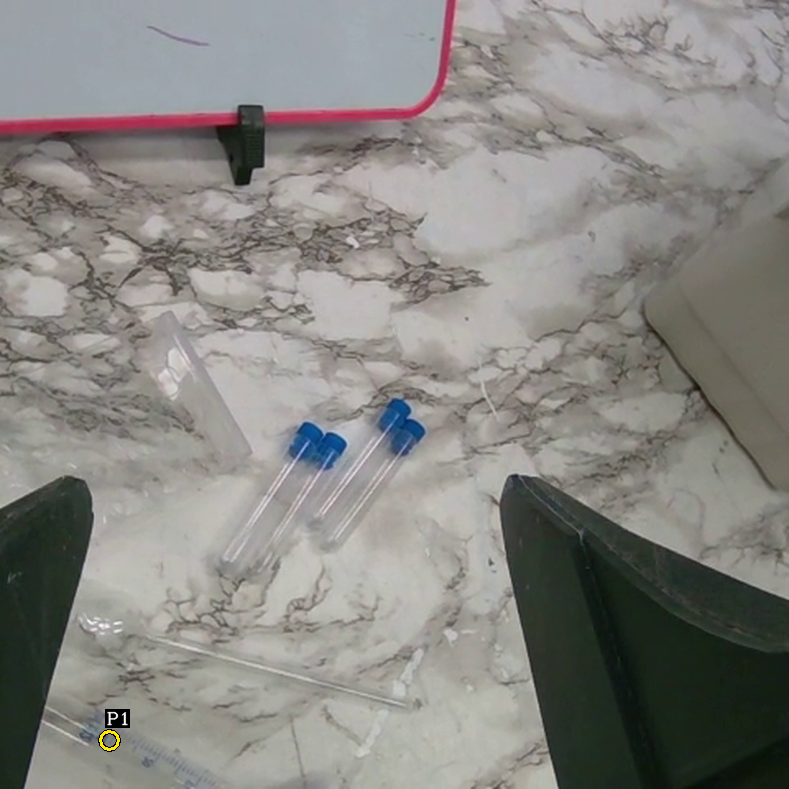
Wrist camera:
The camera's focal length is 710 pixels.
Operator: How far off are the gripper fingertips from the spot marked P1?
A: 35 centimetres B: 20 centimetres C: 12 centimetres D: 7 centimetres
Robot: B
